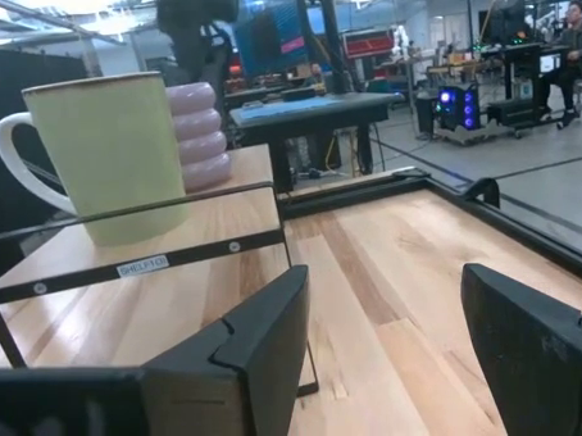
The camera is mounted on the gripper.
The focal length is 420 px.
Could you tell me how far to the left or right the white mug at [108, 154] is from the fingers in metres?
left 0.180 metres
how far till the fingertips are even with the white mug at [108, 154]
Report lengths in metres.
about 0.193 metres
